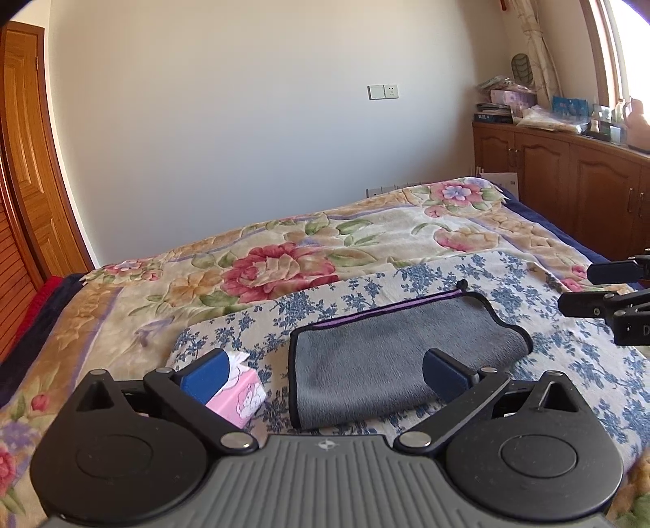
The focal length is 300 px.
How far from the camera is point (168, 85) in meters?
1.165

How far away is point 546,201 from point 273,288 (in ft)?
4.488

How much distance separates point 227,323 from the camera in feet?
1.649

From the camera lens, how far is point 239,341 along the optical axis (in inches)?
17.83

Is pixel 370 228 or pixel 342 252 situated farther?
pixel 370 228

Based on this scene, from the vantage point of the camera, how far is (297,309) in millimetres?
509

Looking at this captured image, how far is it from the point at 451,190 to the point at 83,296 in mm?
1164

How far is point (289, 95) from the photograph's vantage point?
52.85 inches

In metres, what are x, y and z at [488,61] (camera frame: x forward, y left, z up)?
(1.349, -1.032, 1.406)

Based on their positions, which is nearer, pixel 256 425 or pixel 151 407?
pixel 151 407

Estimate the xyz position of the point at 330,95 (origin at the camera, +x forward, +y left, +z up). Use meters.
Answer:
(1.378, -0.013, 0.977)

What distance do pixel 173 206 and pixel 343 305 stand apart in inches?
55.31

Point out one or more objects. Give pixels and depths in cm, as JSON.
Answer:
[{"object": "towel", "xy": [390, 358], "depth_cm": 36.1}]

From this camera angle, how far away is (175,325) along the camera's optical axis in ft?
1.771

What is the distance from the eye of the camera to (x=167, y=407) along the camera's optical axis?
73 mm

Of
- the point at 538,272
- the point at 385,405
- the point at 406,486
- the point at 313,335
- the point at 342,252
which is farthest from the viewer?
the point at 342,252

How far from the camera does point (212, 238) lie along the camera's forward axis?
2.979ft

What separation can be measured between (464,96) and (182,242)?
6.263ft
